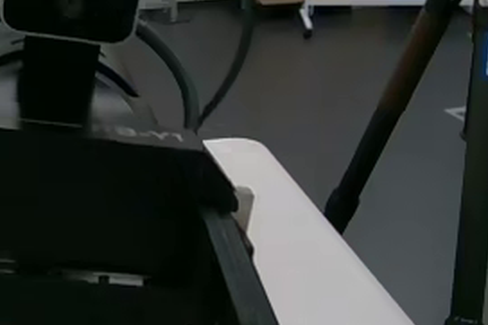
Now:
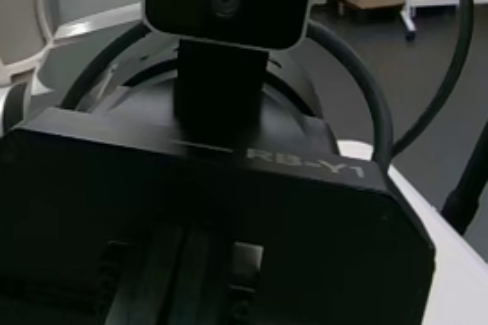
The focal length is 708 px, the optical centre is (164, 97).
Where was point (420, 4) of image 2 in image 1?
[318, 3]
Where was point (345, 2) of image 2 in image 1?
out of view
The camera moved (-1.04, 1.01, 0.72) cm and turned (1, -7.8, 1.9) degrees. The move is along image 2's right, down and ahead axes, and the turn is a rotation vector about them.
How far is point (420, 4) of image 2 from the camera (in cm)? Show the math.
Match in image 1: (318, 3)
Lens distortion: small
Corrected for the turn = (318, 3) rotated by (-1, 7.8, -1.9) degrees = (419, 5)
Parallax in x = 419 - 420 = -1 px, too small to triangulate
Depth: about 455.6 cm
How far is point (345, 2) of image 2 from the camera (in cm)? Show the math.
Match in image 1: out of view, so can't triangulate
Depth: about 488.8 cm
